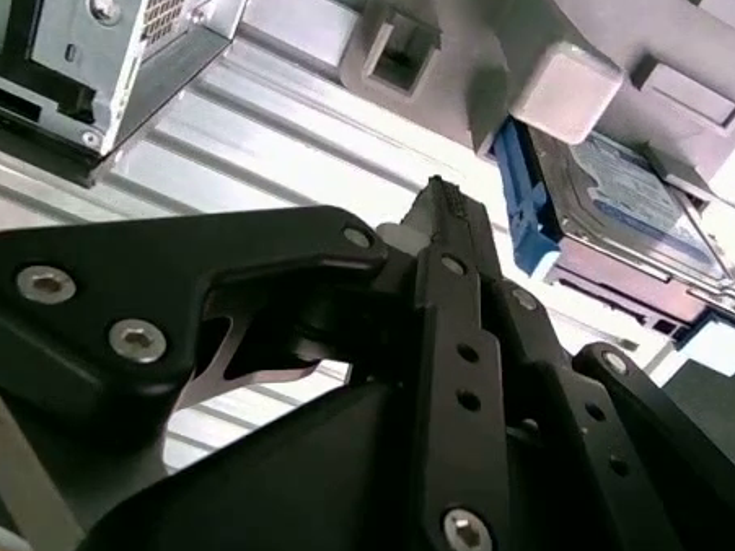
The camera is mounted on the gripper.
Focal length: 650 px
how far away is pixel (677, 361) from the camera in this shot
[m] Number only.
0.436
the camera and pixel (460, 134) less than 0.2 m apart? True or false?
false
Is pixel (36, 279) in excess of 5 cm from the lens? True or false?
true
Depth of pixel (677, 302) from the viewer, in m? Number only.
0.231
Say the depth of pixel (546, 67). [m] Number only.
0.197
